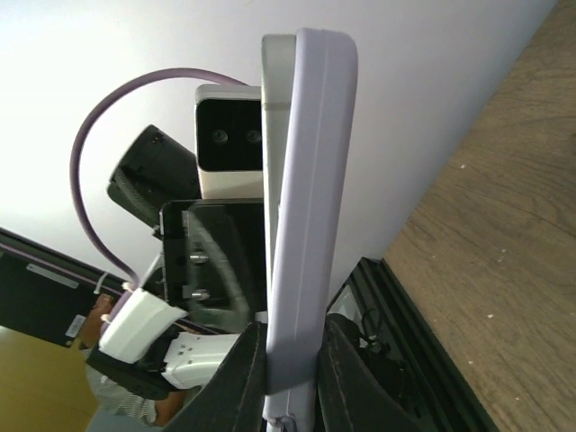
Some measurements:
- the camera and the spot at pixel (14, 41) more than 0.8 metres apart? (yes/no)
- No.
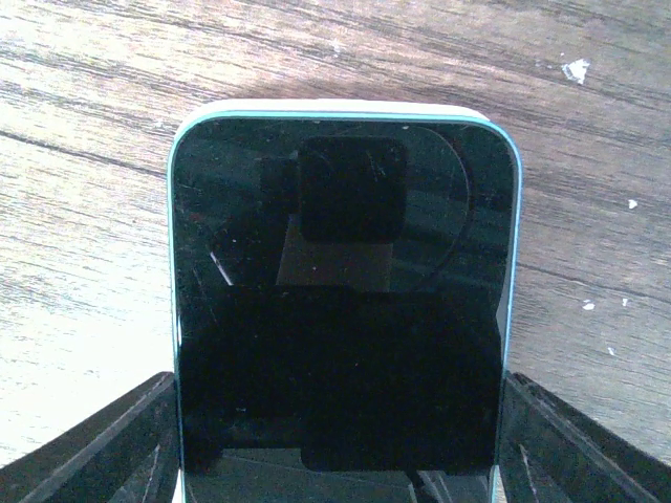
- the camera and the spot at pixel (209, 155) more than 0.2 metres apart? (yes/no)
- No.
